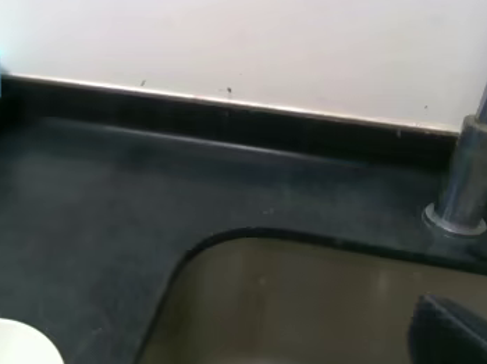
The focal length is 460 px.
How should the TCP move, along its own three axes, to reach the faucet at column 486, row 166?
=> 22.6 cm to the right, then 10.4 cm down, then 23.4 cm forward
